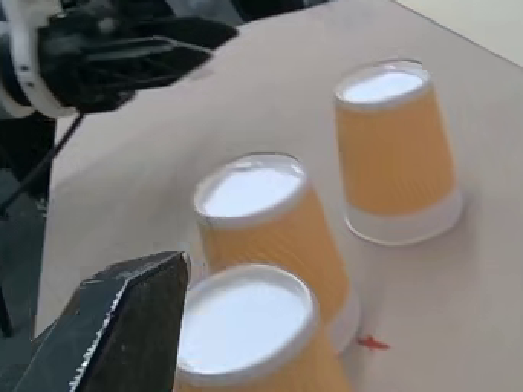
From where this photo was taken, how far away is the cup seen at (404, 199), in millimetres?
329 millimetres
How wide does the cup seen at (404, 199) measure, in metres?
0.058 metres
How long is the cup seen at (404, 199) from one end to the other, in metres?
0.102 metres
